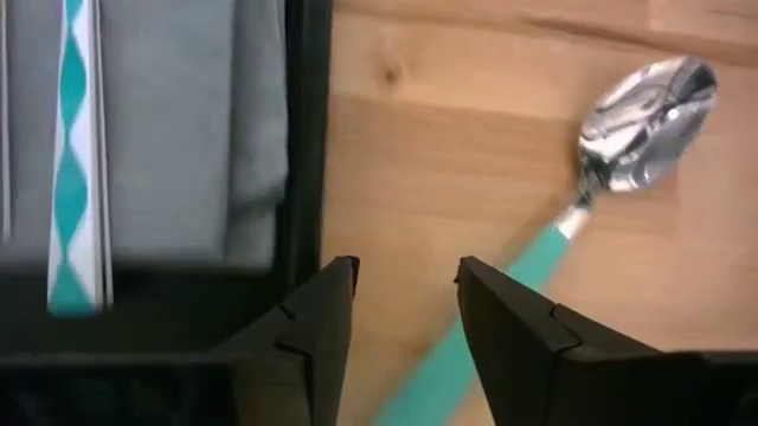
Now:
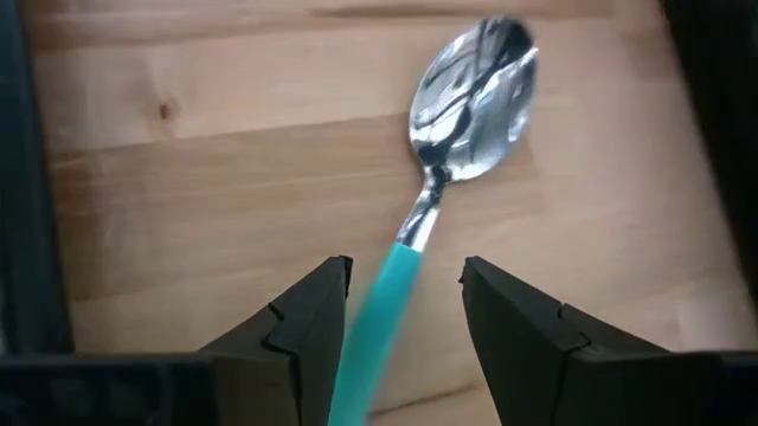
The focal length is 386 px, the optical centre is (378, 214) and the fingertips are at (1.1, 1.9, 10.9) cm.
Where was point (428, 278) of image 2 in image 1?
[567, 262]
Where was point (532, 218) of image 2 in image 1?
[660, 238]
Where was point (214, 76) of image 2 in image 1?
[432, 56]
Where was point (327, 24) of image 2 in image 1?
[527, 30]
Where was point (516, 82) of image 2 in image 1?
[695, 117]
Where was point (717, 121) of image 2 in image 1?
out of view
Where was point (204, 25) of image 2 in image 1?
[433, 11]
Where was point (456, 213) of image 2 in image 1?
[600, 216]
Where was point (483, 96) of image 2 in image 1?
[662, 123]
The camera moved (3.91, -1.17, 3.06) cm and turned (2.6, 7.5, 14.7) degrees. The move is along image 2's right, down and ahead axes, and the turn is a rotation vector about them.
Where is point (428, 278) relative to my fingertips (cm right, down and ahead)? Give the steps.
Match in image 1: (567, 262)
Lens distortion: small
Without the rotation = (567, 262) rotated by (-2.6, -7.5, -14.7) degrees = (517, 236)
Shift in x = 517 - 428 = 89 px
Pixels from centre = 517 - 378 = 139 px
Depth = (focal length * move right - pixels from centre * move ahead) / shift = (386 * 3.91 - 139 * 3.06) / 89 = (1509.26 - 425.34) / 89 = 1083.92 / 89 = 12.2 cm
Right of the camera = (x - centre x) * depth / focal length = (428 - 378) * 12.2 / 386 = 1.6 cm
Down from the camera = (y - centre y) * depth / focal length = (278 - 214) * 12.2 / 386 = 2.0 cm
From the fingertips = (right, down, depth) - fingertips = (1.6, 2.0, 12.2) - (1.1, 1.9, 10.9) = (0.5, 0.1, 1.3) cm
Between the fingers? maybe
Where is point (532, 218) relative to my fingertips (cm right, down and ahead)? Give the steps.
Match in image 1: (660, 238)
Lens distortion: small
Without the rotation = (660, 238) rotated by (-2.6, -7.5, -14.7) degrees = (589, 192)
Shift in x = 589 - 532 = 57 px
Pixels from centre = 589 - 378 = 211 px
Depth = (focal length * move right - pixels from centre * move ahead) / shift = (386 * 3.91 - 211 * 3.06) / 57 = (1509.26 - 645.66) / 57 = 863.6 / 57 = 15.2 cm
Right of the camera = (x - centre x) * depth / focal length = (532 - 378) * 15.2 / 386 = 6.1 cm
Down from the camera = (y - centre y) * depth / focal length = (218 - 214) * 15.2 / 386 = 0.2 cm
From the fingertips = (right, down, depth) - fingertips = (6.1, 0.2, 15.2) - (1.1, 1.9, 10.9) = (5.0, -1.7, 4.3) cm
Between the fingers? no
